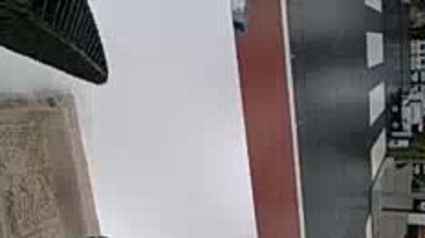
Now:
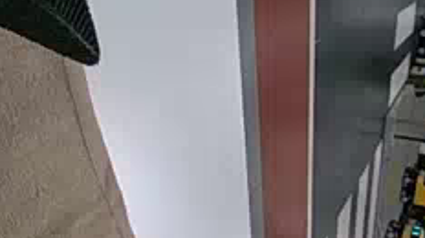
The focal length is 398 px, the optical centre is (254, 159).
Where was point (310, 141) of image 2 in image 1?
[301, 222]
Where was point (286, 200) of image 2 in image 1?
out of view
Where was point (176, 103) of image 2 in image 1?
[187, 204]
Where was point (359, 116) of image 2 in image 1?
[346, 192]
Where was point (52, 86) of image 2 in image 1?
[50, 201]
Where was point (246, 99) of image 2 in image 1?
hidden
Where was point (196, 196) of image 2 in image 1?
out of view
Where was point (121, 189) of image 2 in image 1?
out of view
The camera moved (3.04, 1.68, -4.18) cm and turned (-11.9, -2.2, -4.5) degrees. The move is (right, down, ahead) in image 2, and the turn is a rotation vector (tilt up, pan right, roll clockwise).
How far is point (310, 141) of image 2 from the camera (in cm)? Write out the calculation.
In image 1: (301, 222)
Lens distortion: small
Without the rotation = (301, 222) rotated by (11.9, 2.2, 4.5) degrees = (314, 143)
Disparity in x = 314 − 310 = 4 px, too small to triangulate
Estimated depth ≈ 330.1 cm
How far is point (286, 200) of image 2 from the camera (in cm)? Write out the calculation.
In image 1: out of view, so can't triangulate
Estimated depth ≈ 301.7 cm
